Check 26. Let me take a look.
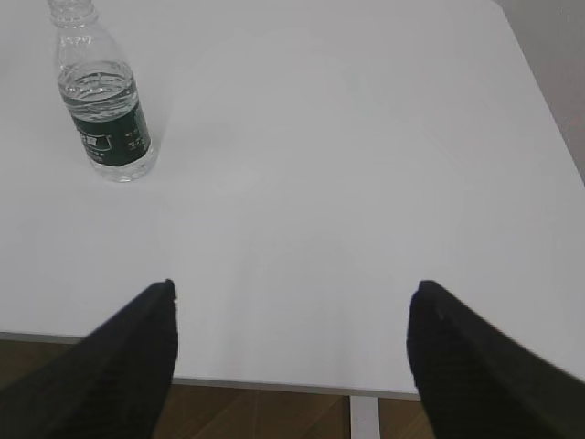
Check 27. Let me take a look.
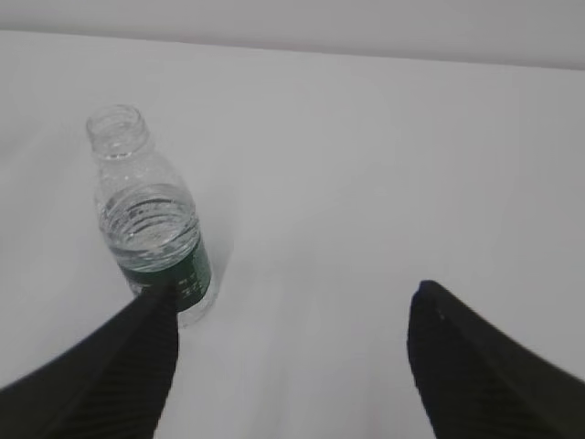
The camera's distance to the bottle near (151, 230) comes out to 27.0cm.
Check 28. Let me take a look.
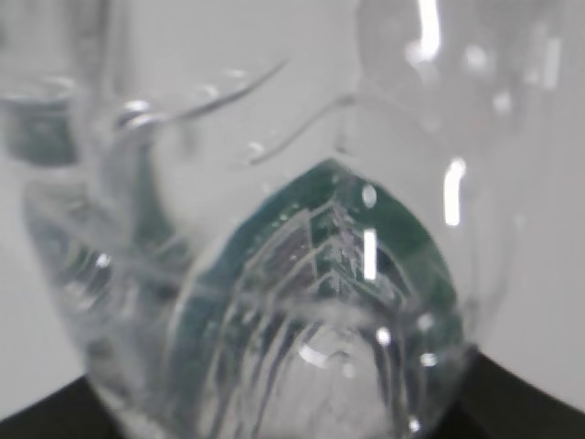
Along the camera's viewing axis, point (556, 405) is 6.6cm out.
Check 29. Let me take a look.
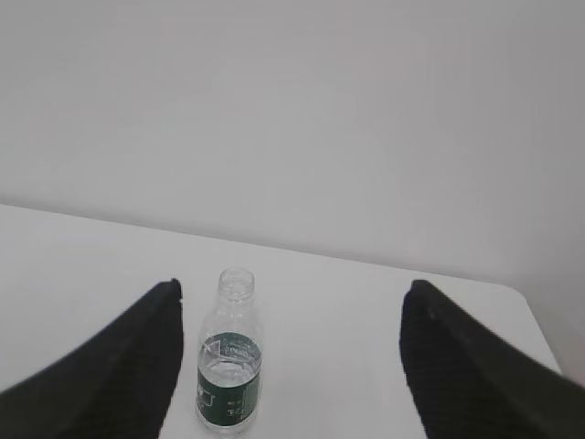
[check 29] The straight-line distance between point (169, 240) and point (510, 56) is 51.2cm.
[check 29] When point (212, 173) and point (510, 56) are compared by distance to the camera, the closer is point (510, 56).
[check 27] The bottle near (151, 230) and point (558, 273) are 31.6cm apart.
